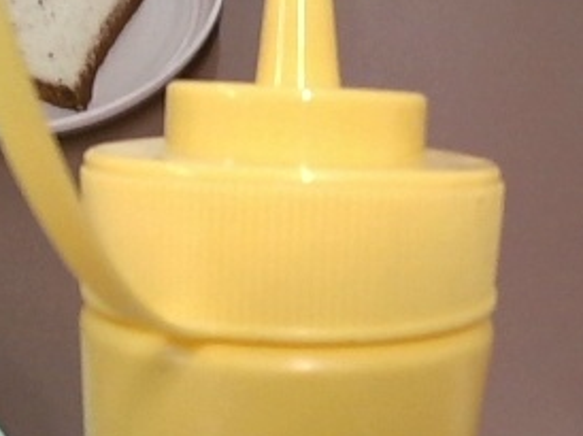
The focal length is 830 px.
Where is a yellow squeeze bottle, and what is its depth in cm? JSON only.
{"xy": [281, 434], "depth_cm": 8.7}
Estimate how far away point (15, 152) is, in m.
0.075
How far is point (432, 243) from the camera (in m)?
0.088
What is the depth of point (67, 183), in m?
0.077
